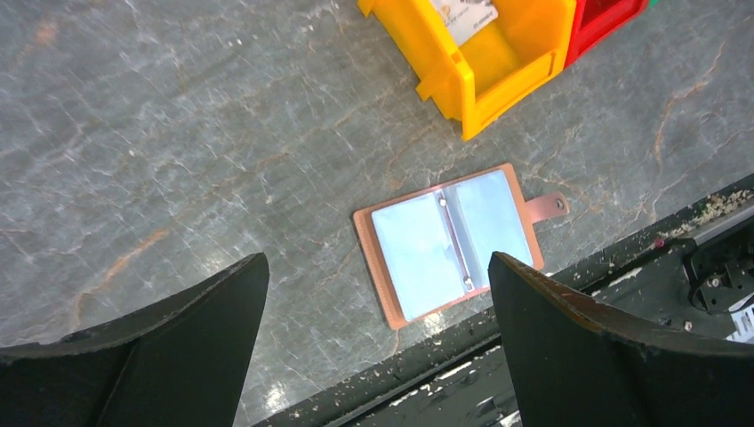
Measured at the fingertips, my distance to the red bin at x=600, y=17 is 34 cm.
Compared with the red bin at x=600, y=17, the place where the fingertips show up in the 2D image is lower.
